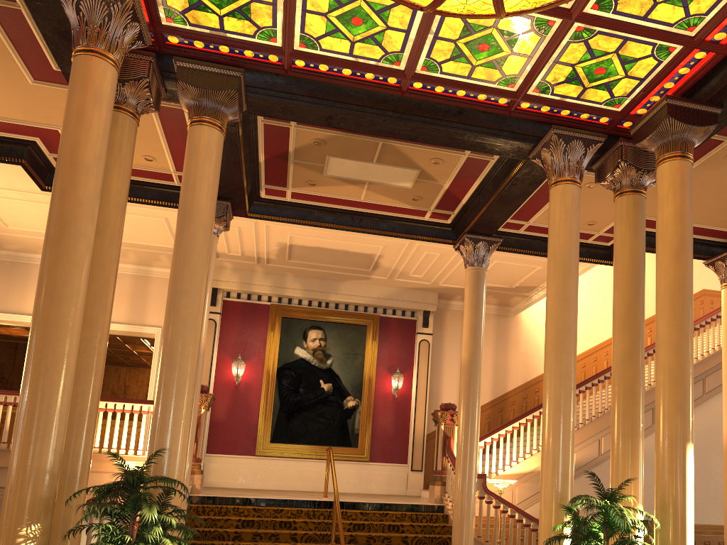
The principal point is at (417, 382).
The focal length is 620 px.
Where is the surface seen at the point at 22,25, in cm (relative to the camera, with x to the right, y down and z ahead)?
(-390, -352, 610)

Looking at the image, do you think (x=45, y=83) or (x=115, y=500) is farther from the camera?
(x=115, y=500)

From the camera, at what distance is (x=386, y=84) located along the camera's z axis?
6690 mm

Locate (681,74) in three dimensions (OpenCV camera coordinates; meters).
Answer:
(2.70, -3.14, 6.29)

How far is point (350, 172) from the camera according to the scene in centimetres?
875

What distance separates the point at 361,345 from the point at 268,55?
850 cm

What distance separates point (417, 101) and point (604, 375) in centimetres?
680

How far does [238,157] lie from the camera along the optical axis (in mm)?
7870

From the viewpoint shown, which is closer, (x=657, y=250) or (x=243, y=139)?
(x=657, y=250)

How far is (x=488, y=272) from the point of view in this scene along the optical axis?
13.1 metres

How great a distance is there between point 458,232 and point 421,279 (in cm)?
352

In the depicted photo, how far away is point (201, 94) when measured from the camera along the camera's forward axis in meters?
6.07

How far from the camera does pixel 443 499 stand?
414 inches

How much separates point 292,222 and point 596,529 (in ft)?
22.2

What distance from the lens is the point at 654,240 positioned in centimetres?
1036

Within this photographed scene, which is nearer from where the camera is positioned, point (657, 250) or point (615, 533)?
point (615, 533)

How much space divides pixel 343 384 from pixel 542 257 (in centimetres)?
526

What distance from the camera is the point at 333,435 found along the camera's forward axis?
46.0ft

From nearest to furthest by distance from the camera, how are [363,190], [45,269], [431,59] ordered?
[45,269] → [431,59] → [363,190]

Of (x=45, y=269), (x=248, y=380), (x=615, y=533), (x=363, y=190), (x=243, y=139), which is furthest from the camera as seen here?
(x=248, y=380)

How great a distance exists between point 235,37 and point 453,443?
6952 mm

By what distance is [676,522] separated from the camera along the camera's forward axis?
18.9ft

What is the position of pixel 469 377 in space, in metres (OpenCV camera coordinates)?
(0.91, -0.08, 9.75)
